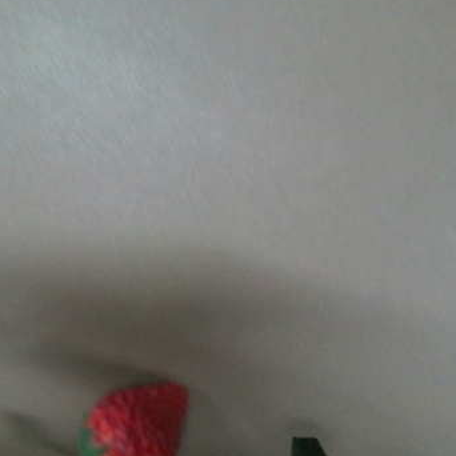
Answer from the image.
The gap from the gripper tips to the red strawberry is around 0.01 metres.
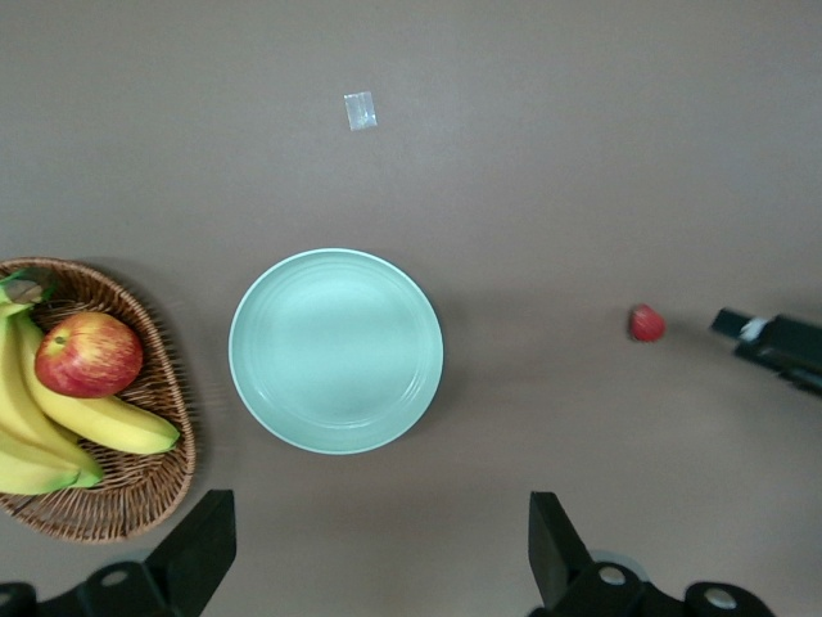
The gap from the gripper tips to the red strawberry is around 0.39 metres.
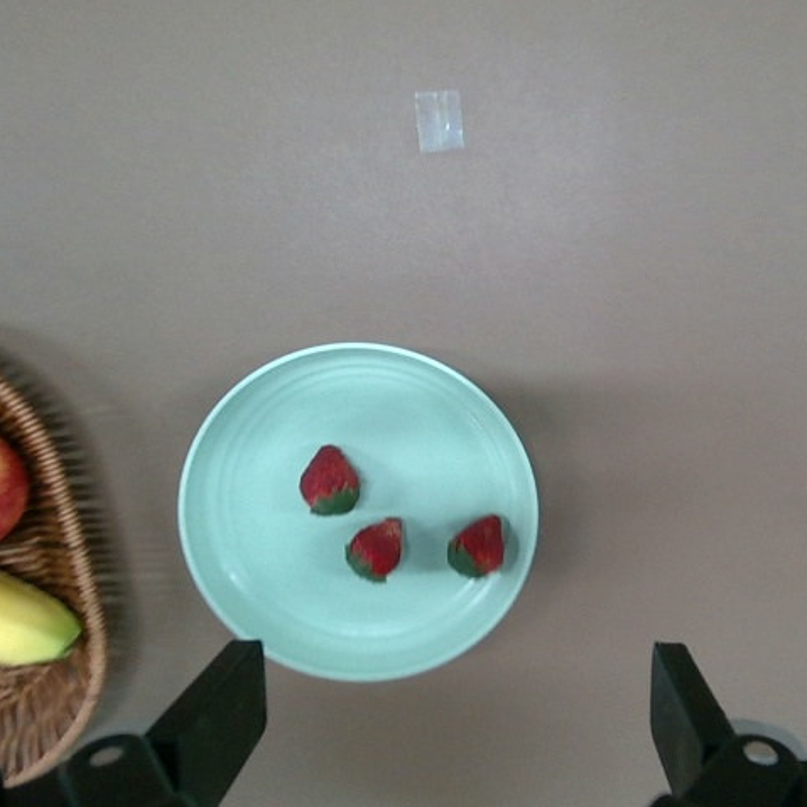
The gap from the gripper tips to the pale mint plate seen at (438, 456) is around 0.22 metres.
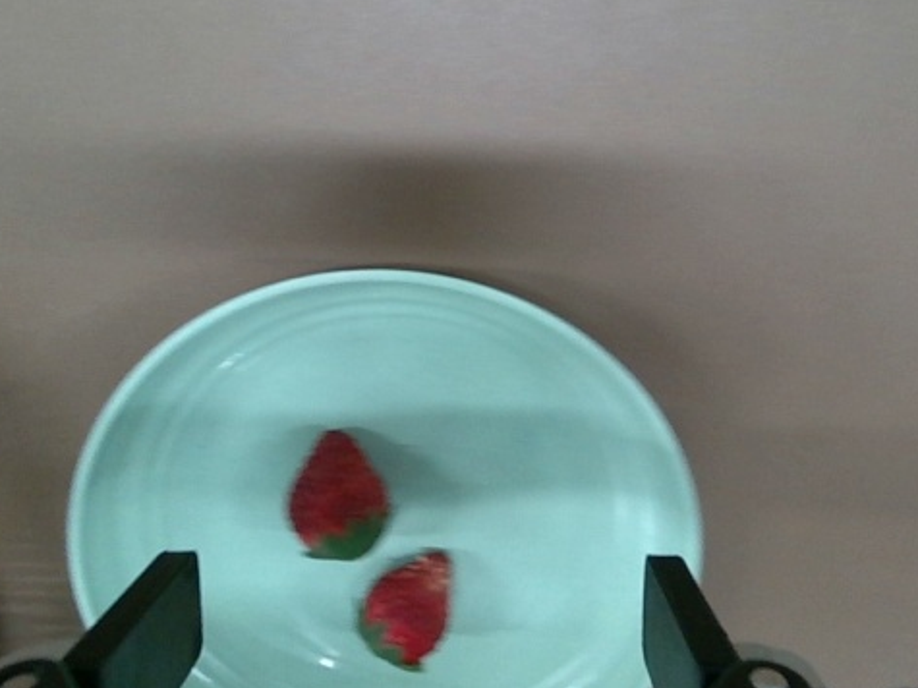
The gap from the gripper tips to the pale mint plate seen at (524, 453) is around 0.09 metres.
